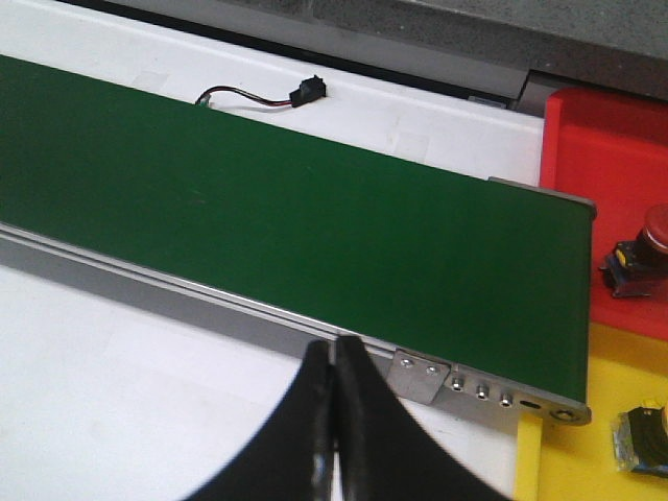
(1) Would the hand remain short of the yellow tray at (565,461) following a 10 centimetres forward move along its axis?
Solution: Yep
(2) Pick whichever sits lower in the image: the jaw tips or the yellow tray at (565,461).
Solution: The yellow tray at (565,461)
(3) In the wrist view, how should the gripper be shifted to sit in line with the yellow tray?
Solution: Right: 14.8 centimetres; down: 18.2 centimetres
